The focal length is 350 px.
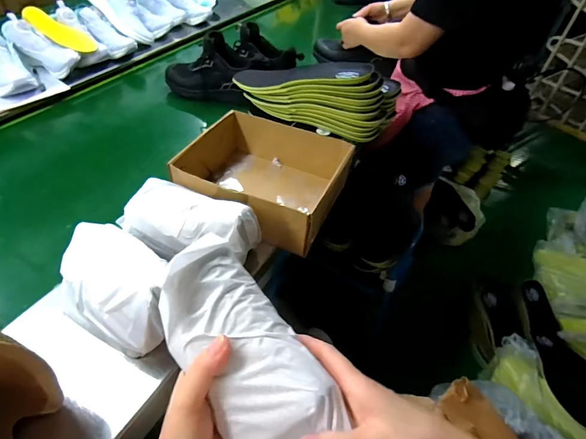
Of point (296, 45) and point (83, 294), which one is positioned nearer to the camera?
point (83, 294)

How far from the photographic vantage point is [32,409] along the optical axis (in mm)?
381

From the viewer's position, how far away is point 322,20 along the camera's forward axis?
194.5 cm

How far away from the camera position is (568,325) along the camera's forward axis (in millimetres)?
1242

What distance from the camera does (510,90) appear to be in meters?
0.869

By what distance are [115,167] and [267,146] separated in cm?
32.4

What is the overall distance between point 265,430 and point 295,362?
0.056 m

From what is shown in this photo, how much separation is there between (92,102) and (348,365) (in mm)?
1072

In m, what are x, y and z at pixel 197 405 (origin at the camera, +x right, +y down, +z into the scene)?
(-0.074, 0.141, 0.264)

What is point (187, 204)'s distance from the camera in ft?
1.626

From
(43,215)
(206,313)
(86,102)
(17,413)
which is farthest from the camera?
(86,102)

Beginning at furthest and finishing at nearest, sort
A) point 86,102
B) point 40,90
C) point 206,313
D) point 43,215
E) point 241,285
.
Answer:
point 86,102 > point 40,90 > point 43,215 > point 241,285 > point 206,313

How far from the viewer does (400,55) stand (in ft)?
2.646

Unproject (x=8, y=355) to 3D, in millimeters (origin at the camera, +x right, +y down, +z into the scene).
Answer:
(-281, 135, 326)

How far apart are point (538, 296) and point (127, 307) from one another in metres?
1.236

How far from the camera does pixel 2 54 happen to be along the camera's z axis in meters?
0.838

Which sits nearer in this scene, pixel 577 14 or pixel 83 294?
pixel 83 294

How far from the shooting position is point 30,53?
35.21 inches

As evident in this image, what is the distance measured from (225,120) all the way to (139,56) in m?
0.651

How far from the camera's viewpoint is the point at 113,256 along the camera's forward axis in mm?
448

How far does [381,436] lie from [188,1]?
1.436 m

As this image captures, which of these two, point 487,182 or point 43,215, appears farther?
point 487,182

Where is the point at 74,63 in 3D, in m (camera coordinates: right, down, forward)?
(-0.598, -0.426, 0.916)
